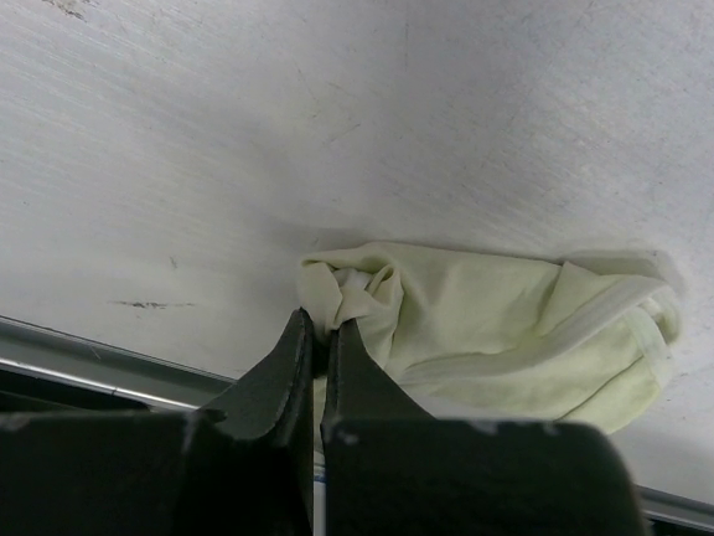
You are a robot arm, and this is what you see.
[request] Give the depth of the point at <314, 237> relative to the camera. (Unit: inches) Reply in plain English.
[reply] The z-distance from the camera to the point at <314, 237> is 5.8 in.
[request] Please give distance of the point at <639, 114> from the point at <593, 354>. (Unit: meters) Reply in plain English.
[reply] The point at <593, 354> lies at a distance from the point at <639, 114> of about 0.096 m.
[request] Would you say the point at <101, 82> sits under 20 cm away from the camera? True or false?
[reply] true
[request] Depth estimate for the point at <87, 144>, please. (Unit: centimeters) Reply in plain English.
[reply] The point at <87, 144> appears at a camera distance of 12.3 cm.
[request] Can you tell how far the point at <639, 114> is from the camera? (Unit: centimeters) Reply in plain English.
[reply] From where the picture was taken, the point at <639, 114> is about 11.5 cm away.
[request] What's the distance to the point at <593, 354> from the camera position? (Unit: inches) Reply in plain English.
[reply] The point at <593, 354> sits 7.1 in from the camera.
